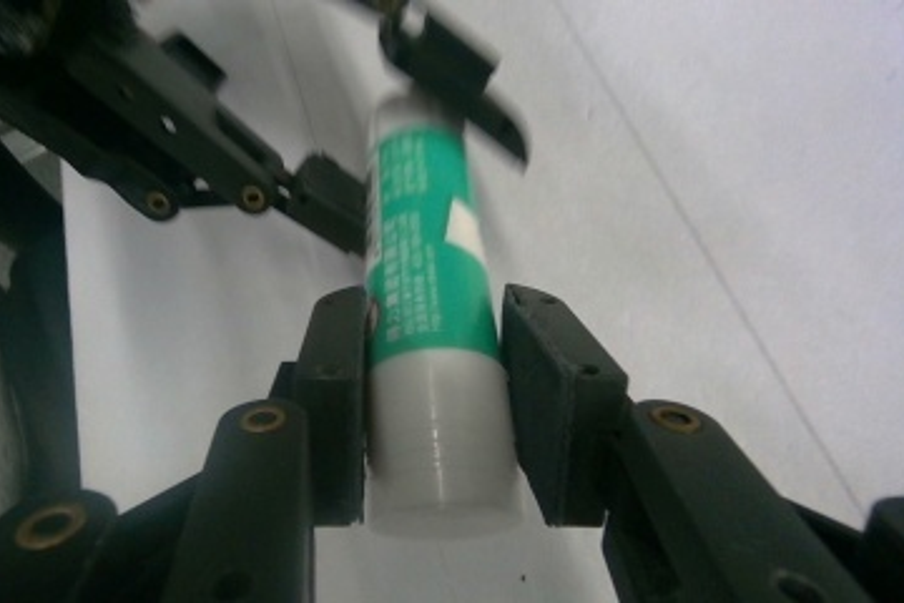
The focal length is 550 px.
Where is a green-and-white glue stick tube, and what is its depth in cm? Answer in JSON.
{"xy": [443, 496], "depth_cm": 7.8}
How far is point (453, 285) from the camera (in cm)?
9.0
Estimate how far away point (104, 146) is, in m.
0.117
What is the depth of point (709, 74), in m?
0.158
